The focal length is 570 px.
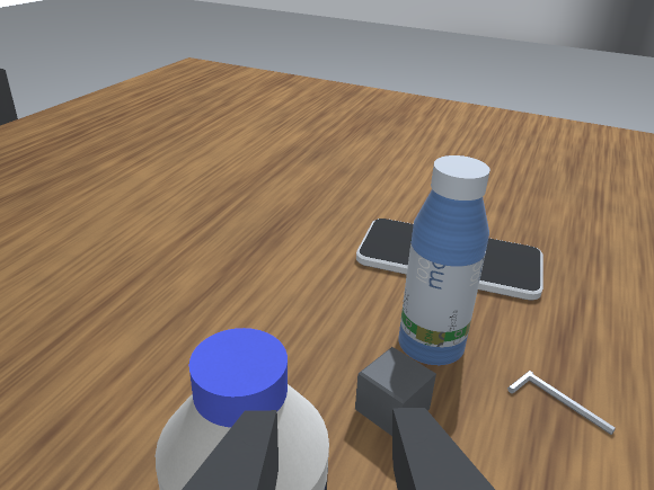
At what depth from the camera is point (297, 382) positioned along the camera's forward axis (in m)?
0.34

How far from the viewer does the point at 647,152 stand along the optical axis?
67.1cm

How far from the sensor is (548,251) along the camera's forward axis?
1.562ft

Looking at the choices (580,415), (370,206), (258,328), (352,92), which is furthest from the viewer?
(352,92)

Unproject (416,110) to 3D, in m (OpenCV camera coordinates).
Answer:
(0.121, -0.181, 0.768)

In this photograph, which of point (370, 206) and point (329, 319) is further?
point (370, 206)

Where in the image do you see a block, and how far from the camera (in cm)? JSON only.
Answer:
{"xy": [392, 388], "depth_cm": 30.0}

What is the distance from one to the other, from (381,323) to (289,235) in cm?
13.1

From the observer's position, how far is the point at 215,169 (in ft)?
1.93

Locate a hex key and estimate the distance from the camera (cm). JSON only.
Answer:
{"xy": [562, 399], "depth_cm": 33.4}

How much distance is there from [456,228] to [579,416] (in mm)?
131

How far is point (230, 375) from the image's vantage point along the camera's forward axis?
0.563ft

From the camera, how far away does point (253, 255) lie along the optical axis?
456 millimetres

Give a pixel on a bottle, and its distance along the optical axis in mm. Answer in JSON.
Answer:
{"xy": [222, 397], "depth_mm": 165}

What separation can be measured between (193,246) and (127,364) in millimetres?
136

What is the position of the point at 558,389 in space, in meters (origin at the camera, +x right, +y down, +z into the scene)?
(0.139, 0.087, 0.344)

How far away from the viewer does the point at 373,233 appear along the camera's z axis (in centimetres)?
47.5

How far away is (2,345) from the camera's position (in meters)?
0.36

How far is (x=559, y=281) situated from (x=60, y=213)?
420 mm

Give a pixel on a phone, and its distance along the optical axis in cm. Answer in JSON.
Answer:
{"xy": [500, 266], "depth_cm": 44.0}
